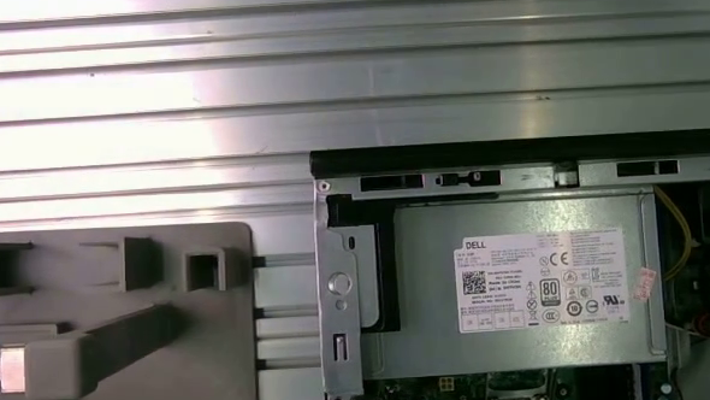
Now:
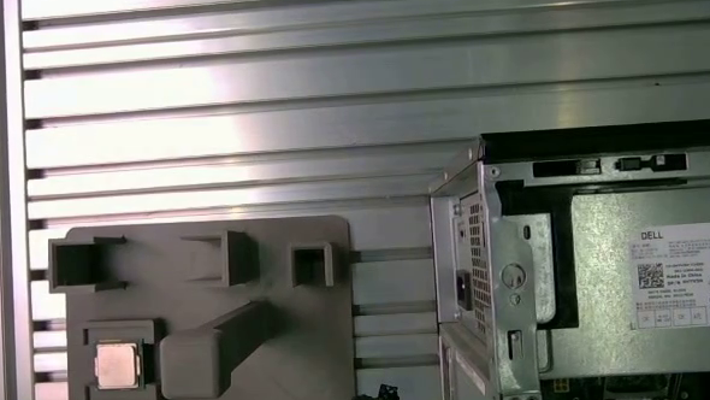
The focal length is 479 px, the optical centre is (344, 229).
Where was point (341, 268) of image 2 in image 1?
[241, 272]
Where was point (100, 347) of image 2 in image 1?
[3, 351]
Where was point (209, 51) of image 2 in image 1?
[121, 61]
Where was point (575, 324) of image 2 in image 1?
[397, 328]
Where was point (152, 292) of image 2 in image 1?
[58, 296]
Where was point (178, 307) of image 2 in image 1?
[84, 311]
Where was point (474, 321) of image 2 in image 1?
hidden
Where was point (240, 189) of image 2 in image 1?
[152, 196]
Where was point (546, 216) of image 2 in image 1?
[371, 227]
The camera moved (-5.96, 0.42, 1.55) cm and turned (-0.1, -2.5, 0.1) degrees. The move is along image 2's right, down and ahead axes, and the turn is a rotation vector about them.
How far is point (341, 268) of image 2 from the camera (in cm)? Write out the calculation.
In image 1: (241, 272)
Lens distortion: small
With the camera's turn undone = (241, 272) rotated by (0.1, 2.5, -0.1) degrees = (263, 271)
Shift in x = 263 - 341 = -78 px
Pixels from centre = 263 - 344 = -81 px
Depth = (focal length * move right - pixels from centre * move ahead) / shift = (479 * (-5.96) - (-81) * 1.55) / (-78) = (-2854.84 - (-125.55)) / (-78) = -2729.29 / (-78) = 35.0 cm
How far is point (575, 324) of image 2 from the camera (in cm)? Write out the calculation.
In image 1: (397, 328)
Lens distortion: small
With the camera's turn undone = (397, 328) rotated by (0.1, 2.5, -0.1) degrees = (418, 328)
Shift in x = 418 - 575 = -157 px
Pixels from centre = 418 - 344 = 74 px
Depth = (focal length * move right - pixels from centre * move ahead) / shift = (479 * (-5.96) - 74 * 1.55) / (-157) = (-2854.84 - 114.7) / (-157) = -2969.54 / (-157) = 18.9 cm
